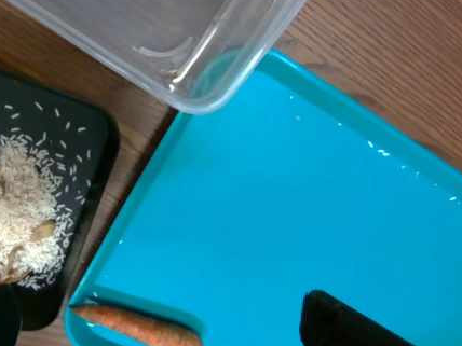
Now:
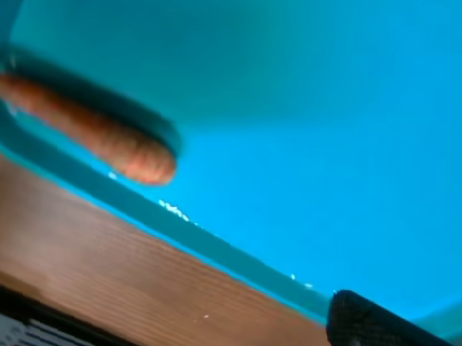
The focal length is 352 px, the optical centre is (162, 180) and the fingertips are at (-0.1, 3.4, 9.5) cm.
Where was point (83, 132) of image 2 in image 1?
[146, 335]
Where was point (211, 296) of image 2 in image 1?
out of view
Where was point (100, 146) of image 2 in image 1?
[157, 342]
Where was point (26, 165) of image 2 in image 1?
out of view
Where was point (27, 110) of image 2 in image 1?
[109, 327]
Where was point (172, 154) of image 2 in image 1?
[198, 336]
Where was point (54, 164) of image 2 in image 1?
out of view
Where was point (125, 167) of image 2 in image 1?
out of view
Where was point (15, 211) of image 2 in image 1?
out of view
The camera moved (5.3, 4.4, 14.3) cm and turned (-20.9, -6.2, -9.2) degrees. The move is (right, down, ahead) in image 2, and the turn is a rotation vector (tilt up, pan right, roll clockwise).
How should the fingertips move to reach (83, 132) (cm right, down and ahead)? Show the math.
Match in image 1: (146, 335)
Lens distortion: small
Without the rotation = (146, 335) rotated by (20.9, 6.2, 9.2) degrees = (171, 197)
Parallax in x = 171 - 83 = 88 px
Pixels from centre = 171 - 162 = 9 px
Depth = (focal length · move right - pixels from centre · move ahead) / parallax = (352 · 5.3 - 9 · 14.3) / 88 = (1865.6 - 128.7) / 88 = 1736.9 / 88 = 19.7 cm
Right of the camera = (x - centre x) · depth / focal length = (83 - 162) · 19.7 / 352 = -4.4 cm
Down from the camera = (y - centre y) · depth / focal length = (132 - 180) · 19.7 / 352 = -2.7 cm
Offset = (right, down, depth) - fingertips = (-4.4, -2.7, 19.7) - (-0.1, 3.4, 9.5) = (-4.3, -6.1, 10.2) cm
Would the fingertips close on that exact spot? no
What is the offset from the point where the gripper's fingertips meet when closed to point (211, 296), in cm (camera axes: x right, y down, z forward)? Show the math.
Match in image 1: out of view, so can't triangulate
Estimated depth ≈ 31.5 cm
Right of the camera = (x - centre x) · depth / focal length = (211 - 162) · 31.5 / 352 = 4.4 cm
Down from the camera = (y - centre y) · depth / focal length = (296 - 180) · 31.5 / 352 = 10.4 cm
Offset = (right, down, depth) - fingertips = (4.4, 10.4, 31.5) - (-0.1, 3.4, 9.5) = (4.5, 7.0, 22.0) cm
Would the fingertips close on that exact spot? no
